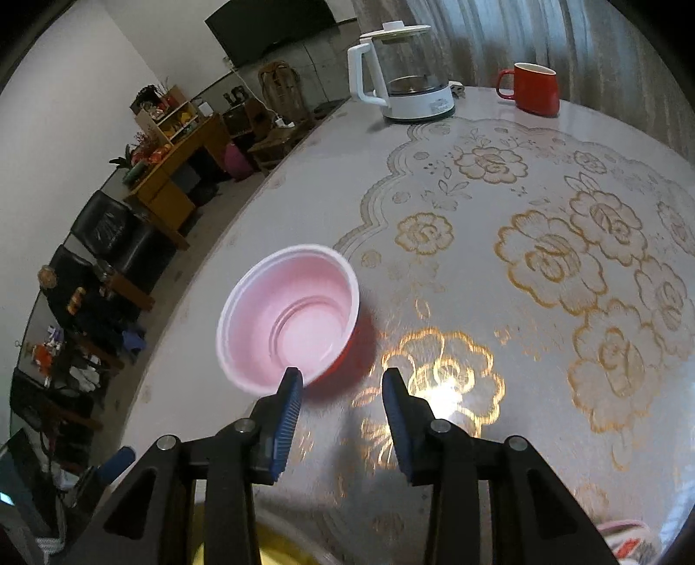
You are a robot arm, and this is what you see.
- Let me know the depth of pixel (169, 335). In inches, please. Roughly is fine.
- 12in from the camera.
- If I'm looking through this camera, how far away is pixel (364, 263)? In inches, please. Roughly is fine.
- That's 10in.
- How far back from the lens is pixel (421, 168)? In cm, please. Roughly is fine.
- It's about 29cm away.
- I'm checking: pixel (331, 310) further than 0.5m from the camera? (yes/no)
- no
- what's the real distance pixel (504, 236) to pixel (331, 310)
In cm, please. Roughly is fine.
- About 17cm, straight-line.
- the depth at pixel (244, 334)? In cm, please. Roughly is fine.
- Its depth is about 21cm.
